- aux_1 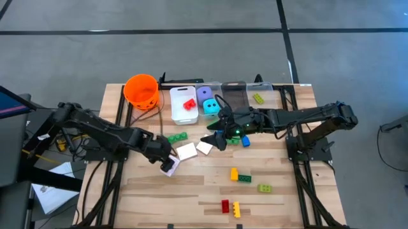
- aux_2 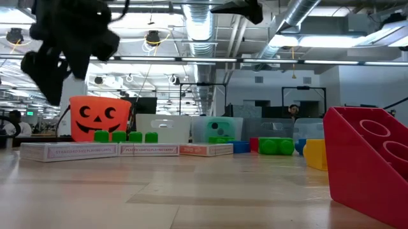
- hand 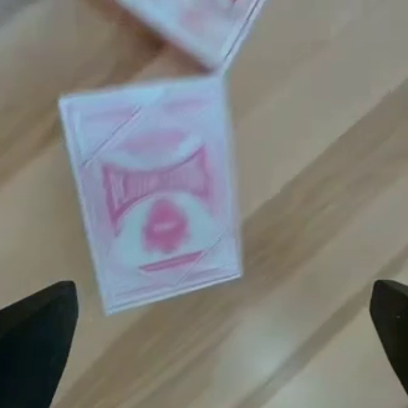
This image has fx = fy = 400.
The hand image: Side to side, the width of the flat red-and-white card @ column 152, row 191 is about 6.5 centimeters.
